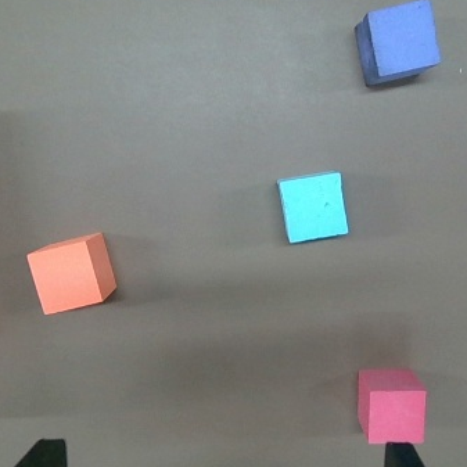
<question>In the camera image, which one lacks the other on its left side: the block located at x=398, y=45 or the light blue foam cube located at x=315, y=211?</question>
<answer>the light blue foam cube</answer>
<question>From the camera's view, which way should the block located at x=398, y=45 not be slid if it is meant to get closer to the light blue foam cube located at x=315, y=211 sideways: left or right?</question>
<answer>right</answer>
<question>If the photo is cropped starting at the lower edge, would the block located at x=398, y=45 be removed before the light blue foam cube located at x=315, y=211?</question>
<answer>no</answer>
